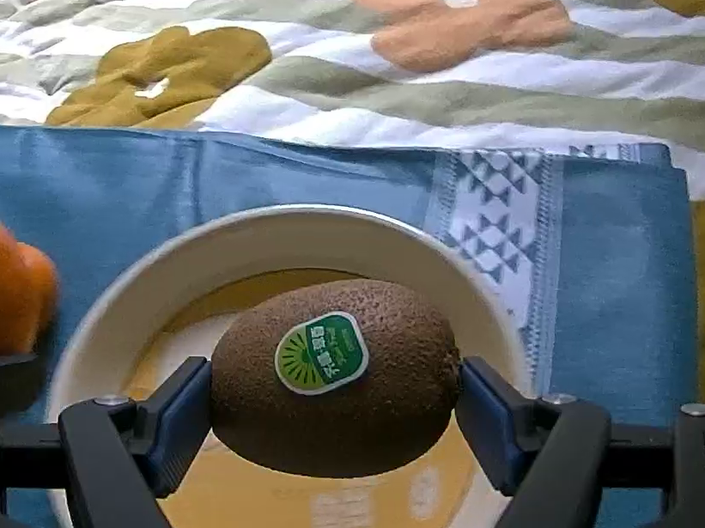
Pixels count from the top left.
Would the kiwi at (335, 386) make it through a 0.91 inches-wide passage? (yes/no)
No.

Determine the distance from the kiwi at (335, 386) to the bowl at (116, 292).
0.193 meters.

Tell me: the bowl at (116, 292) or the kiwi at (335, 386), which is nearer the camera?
The kiwi.

